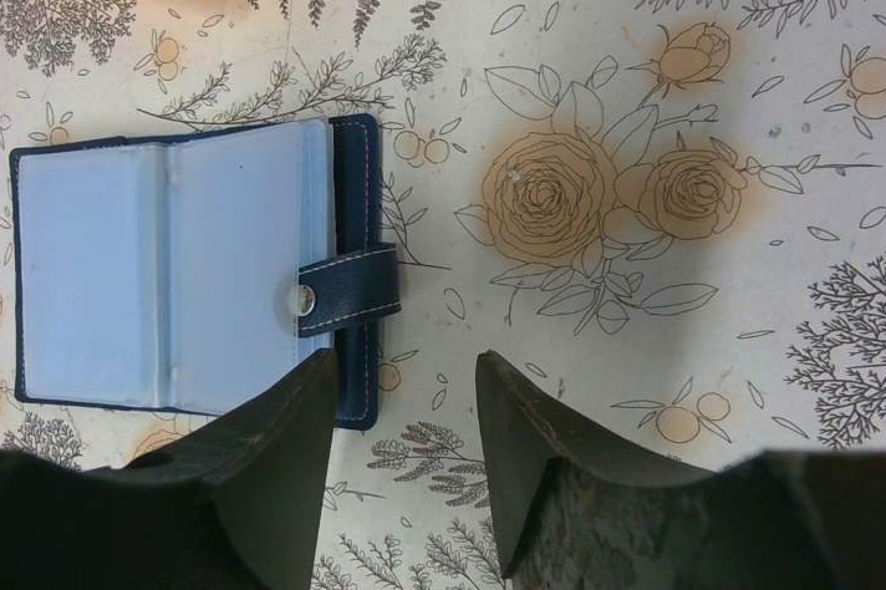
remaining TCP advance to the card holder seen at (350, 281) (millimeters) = 26
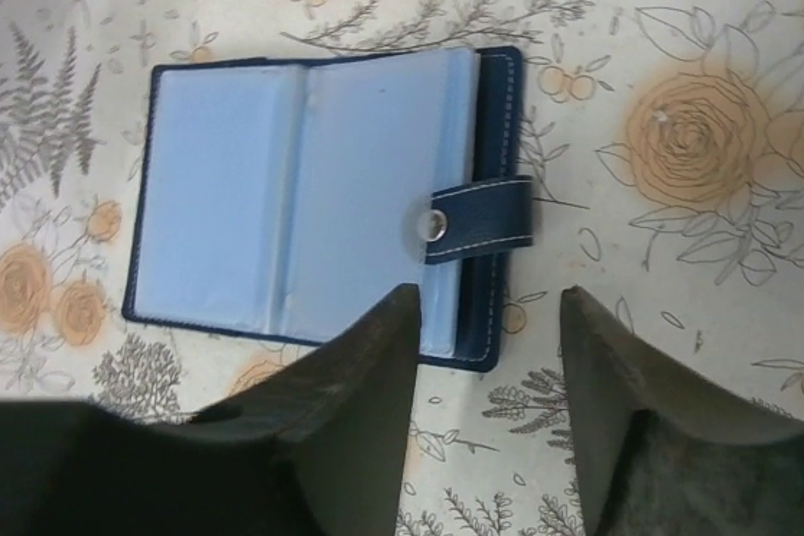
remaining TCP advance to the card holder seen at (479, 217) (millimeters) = 37
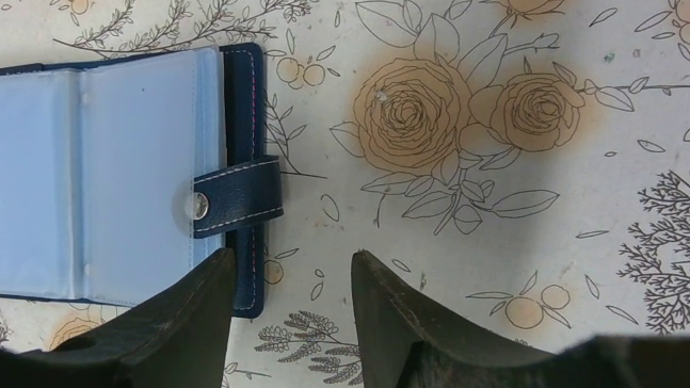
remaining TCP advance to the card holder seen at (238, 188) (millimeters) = 25
